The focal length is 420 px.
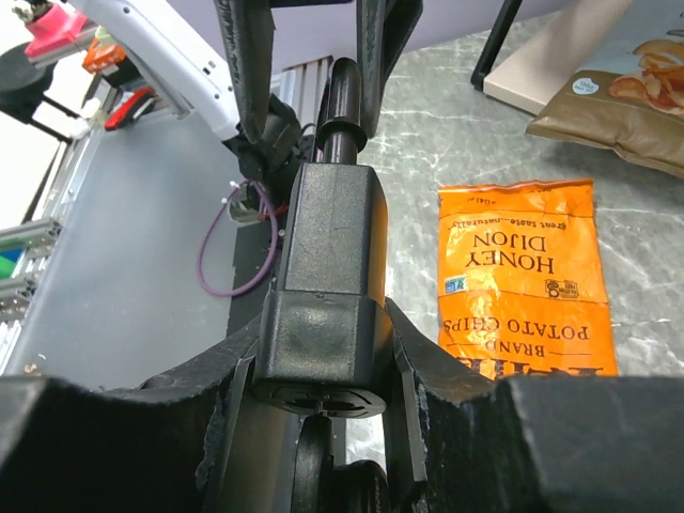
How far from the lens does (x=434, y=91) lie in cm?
63.5

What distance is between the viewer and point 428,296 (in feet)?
1.550

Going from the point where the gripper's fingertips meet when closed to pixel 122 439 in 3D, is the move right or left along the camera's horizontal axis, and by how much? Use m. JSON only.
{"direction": "left", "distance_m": 0.020}

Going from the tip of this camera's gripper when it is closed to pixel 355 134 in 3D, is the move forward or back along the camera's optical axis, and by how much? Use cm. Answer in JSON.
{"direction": "back", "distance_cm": 3.7}

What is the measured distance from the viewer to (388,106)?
652 mm

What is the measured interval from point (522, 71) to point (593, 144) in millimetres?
177

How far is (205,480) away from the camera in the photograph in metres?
0.067

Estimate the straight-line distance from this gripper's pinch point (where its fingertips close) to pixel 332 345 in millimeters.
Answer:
74

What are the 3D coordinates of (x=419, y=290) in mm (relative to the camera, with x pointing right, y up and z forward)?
(79, -41, 480)

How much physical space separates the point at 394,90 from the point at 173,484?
0.680m

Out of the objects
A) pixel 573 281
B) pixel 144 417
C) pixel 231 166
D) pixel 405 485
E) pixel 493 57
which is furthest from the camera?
pixel 231 166

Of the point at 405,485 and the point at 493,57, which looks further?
the point at 493,57

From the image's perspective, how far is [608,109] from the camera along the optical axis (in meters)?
0.449

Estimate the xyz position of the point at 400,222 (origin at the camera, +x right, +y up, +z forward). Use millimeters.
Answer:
(64, 40, 534)

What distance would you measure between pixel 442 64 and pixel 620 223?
371mm

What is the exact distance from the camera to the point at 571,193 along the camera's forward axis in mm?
455

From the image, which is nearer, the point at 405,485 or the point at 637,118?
the point at 405,485

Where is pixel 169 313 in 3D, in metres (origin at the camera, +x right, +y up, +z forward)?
(-0.247, -0.081, 0.573)

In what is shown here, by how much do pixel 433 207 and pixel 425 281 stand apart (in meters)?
0.103

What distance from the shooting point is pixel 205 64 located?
0.443 m

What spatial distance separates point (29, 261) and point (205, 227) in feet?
1.224

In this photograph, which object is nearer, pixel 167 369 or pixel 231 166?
pixel 167 369

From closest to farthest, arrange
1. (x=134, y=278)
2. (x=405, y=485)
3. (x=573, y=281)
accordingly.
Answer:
1. (x=405, y=485)
2. (x=573, y=281)
3. (x=134, y=278)

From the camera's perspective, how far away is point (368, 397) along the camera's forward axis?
77 millimetres

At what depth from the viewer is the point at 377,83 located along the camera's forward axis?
0.144 meters

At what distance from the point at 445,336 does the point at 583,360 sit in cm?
12.3

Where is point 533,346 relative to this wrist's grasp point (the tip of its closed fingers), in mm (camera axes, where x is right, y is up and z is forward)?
(174, -66, 234)
